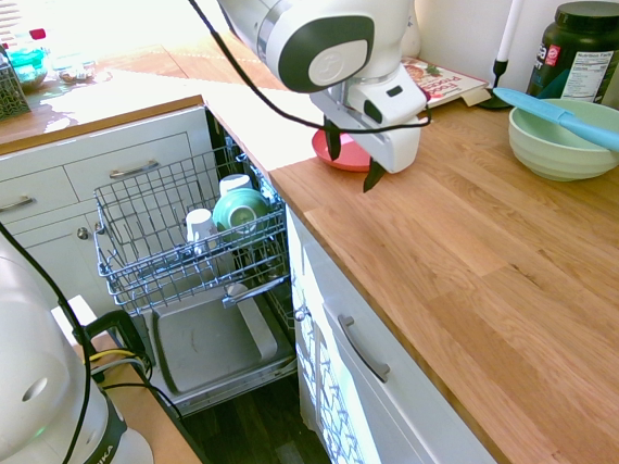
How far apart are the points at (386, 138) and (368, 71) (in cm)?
9.6
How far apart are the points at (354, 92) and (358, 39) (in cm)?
9.8
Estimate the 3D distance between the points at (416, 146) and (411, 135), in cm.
2.5
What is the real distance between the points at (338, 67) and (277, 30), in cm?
7.3
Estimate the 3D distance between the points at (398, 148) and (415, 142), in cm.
2.9
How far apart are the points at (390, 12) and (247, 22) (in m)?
0.155
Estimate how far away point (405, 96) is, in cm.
50.9
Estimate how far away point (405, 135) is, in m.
0.524
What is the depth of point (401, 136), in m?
0.522
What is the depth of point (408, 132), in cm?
52.5
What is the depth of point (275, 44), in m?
0.433
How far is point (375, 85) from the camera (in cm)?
50.9
